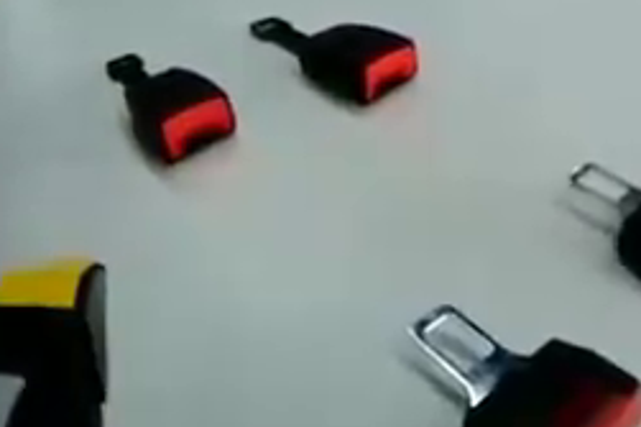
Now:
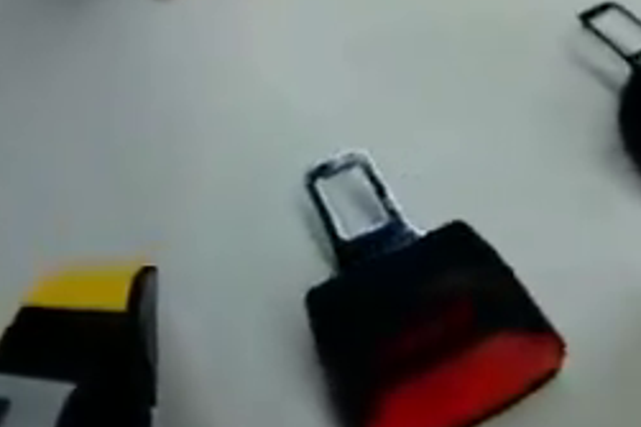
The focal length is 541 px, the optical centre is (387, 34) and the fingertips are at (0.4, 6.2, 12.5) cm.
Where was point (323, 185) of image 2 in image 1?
[428, 333]
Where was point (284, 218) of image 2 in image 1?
[393, 365]
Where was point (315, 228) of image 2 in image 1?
[429, 368]
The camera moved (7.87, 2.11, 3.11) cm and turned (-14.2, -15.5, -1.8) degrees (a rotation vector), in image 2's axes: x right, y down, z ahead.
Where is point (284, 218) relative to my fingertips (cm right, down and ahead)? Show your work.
Match in image 1: (393, 365)
Lens distortion: large, but it mostly cancels out here
Corrected for the turn = (393, 365) rotated by (14.2, 15.5, 1.8) degrees = (527, 212)
Shift in x = 527 − 284 = 243 px
Pixels from centre = 527 − 387 = 140 px
Depth = (focal length × move right − pixels from centre × move ahead) ÷ shift = (541 × 7.87 − 140 × 3.11) ÷ 243 = (4257.67 − 435.4) ÷ 243 = 3822.27 ÷ 243 = 15.7 cm
Right of the camera ≈ -3.2 cm
Down from the camera ≈ 5.6 cm
From the fingertips = (right, down, depth) − fingertips = (-3.2, 5.6, 15.7) − (0.4, 6.2, 12.5) = (-3.6, -0.6, 3.2) cm
Would the fingertips close on that exact spot? no
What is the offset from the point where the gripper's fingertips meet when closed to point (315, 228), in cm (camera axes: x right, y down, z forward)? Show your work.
Match in image 1: (429, 368)
Lens distortion: large, but it mostly cancels out here
Corrected for the turn = (429, 368) rotated by (14.2, 15.5, 1.8) degrees = (562, 219)
Shift in x = 562 − 315 = 247 px
Pixels from centre = 562 − 387 = 175 px
Depth = (focal length × move right − pixels from centre × move ahead) ÷ shift = (541 × 7.87 − 175 × 3.11) ÷ 247 = (4257.67 − 544.25) ÷ 247 = 3713.42 ÷ 247 = 15.0 cm
Right of the camera ≈ -2.1 cm
Down from the camera ≈ 5.7 cm
From the fingertips = (right, down, depth) − fingertips = (-2.1, 5.7, 15.0) − (0.4, 6.2, 12.5) = (-2.5, -0.5, 2.5) cm
Would the fingertips close on that exact spot? no
